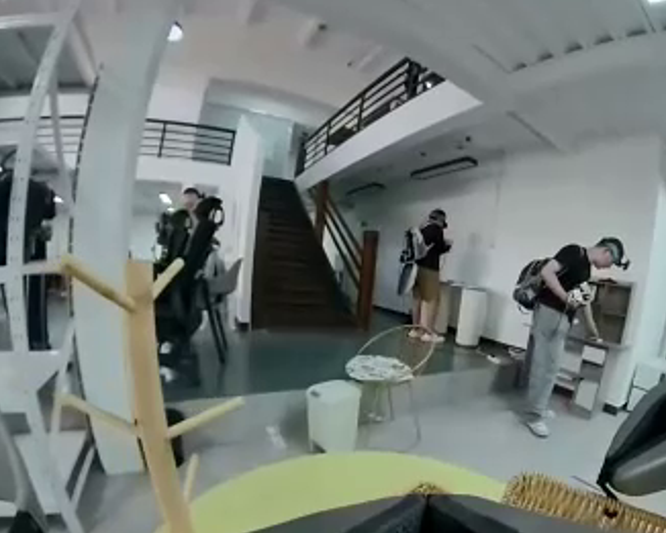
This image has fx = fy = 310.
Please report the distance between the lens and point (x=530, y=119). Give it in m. About 2.48 meters.
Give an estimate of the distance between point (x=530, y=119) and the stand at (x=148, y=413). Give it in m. About 3.34 meters.
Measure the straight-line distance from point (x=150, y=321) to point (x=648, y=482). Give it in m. About 0.35 meters.
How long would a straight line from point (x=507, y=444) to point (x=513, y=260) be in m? About 2.34 meters.
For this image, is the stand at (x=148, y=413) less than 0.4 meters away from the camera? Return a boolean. True
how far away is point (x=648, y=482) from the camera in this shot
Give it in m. About 0.09 meters.
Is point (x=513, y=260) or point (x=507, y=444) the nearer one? Point (x=507, y=444).
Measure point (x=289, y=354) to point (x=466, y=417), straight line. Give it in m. About 1.59 meters.
